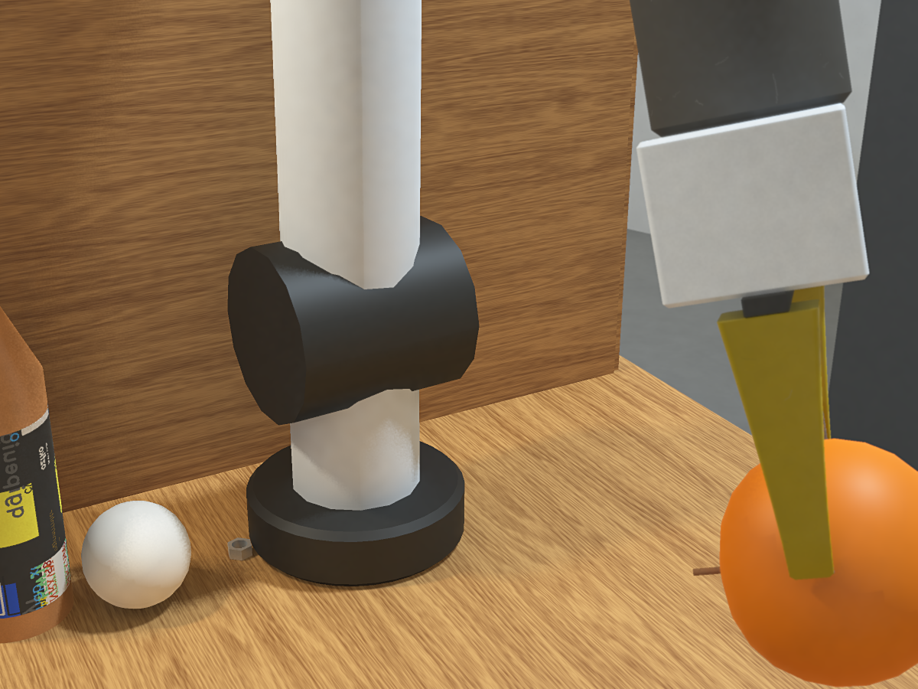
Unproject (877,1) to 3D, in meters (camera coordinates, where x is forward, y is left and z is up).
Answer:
(3.029, -1.016, 0.830)

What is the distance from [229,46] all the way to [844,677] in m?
0.489

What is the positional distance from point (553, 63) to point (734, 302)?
237.8 centimetres

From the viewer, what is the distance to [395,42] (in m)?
0.604

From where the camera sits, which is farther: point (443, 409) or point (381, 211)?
point (443, 409)

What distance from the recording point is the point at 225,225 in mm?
751

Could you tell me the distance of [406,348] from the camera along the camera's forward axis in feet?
2.163

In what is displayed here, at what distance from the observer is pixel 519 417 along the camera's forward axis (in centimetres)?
88.5

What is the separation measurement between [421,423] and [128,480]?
0.207 m

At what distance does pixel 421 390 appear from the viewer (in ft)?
2.850

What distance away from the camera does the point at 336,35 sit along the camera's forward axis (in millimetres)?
593

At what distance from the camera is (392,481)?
699 mm

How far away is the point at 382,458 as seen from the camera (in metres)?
0.689

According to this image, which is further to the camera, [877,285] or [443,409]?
[877,285]

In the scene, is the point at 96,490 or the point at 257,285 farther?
the point at 96,490

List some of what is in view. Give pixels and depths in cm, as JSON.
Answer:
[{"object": "nut", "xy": [239, 549], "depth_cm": 71.1}]

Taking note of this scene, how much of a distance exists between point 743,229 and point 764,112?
44 millimetres

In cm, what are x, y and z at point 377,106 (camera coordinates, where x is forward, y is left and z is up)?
(61.1, 4.0, 11.7)
